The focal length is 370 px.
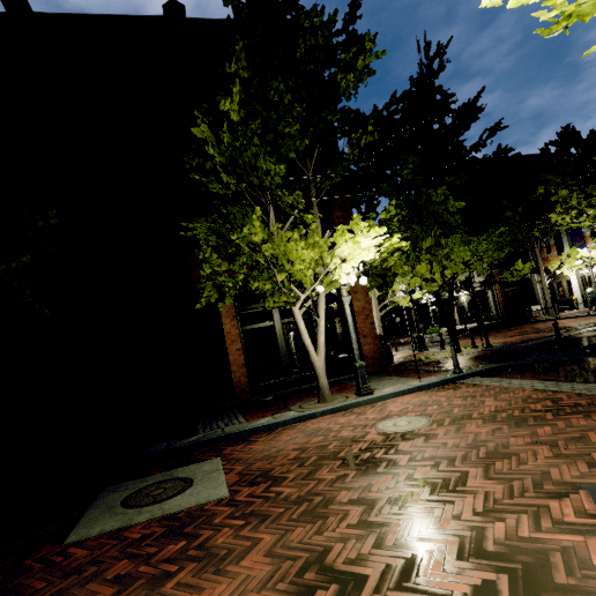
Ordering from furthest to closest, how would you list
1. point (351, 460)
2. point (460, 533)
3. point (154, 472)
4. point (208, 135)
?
point (208, 135) > point (154, 472) > point (351, 460) > point (460, 533)

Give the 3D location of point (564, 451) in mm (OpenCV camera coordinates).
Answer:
(3129, 1816, 4358)

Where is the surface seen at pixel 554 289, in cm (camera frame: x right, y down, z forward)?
(1891, -54, 2810)

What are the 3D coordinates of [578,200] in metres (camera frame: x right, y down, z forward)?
(14.24, -4.90, 19.77)

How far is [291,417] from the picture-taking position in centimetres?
841

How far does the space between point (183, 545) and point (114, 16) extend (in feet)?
53.9

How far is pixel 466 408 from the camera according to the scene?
7015 mm

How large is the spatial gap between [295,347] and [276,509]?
1788 centimetres

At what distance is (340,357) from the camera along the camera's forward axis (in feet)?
57.2

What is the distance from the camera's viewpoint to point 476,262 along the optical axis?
1406 centimetres

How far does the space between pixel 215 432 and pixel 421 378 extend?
598 centimetres

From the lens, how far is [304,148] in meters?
10.8

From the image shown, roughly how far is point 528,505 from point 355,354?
6.28 m

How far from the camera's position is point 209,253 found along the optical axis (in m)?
8.43

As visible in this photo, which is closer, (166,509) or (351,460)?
(166,509)

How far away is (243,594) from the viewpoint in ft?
9.08

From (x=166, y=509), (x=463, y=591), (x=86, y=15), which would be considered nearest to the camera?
(x=463, y=591)

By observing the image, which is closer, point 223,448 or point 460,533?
point 460,533

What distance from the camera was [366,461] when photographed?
5.18 meters

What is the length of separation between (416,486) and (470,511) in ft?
2.53

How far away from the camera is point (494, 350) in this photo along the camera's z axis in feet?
45.6

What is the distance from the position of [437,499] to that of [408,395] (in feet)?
18.3

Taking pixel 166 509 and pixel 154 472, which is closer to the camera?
pixel 166 509
